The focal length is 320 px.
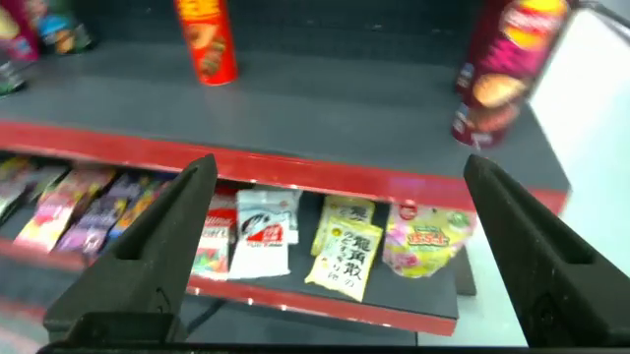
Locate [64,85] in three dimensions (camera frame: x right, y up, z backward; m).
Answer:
(-0.418, 0.159, -0.546)

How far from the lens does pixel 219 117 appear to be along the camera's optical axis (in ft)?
1.55

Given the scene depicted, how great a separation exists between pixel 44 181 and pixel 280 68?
84.4 cm

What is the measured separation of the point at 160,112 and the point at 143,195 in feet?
1.62

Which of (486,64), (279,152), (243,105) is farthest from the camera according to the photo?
(243,105)

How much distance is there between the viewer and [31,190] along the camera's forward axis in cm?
93.3

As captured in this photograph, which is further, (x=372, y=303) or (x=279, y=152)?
(x=372, y=303)

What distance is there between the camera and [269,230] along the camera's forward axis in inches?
30.91

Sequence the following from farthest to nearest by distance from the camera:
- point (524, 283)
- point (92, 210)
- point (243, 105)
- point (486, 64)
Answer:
point (92, 210)
point (243, 105)
point (486, 64)
point (524, 283)

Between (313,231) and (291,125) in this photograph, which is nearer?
(291,125)

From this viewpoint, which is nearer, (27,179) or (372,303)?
(372,303)

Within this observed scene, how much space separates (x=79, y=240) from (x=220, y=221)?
0.36m

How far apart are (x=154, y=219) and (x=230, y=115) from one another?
407 millimetres

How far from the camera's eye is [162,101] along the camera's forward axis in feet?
1.65

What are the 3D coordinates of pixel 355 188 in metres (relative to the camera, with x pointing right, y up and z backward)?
(0.052, -0.011, -0.412)

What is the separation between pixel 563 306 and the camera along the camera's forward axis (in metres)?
0.07

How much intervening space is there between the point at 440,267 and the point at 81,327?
0.79 m

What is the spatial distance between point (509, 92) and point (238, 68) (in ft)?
1.40

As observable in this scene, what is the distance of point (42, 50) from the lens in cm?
62.8

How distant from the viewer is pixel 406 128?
46.2cm

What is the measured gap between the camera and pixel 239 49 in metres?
0.64

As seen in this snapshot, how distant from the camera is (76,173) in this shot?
97.1 centimetres

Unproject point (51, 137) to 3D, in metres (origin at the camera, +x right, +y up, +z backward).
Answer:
(-0.373, 0.061, -0.463)
